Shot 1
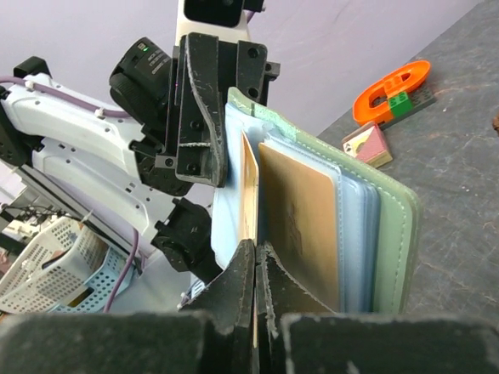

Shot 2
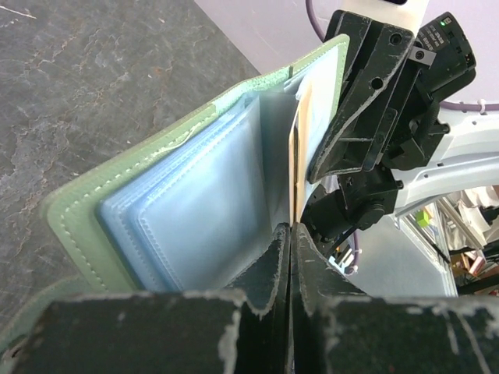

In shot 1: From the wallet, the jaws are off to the left as seen in the photo.
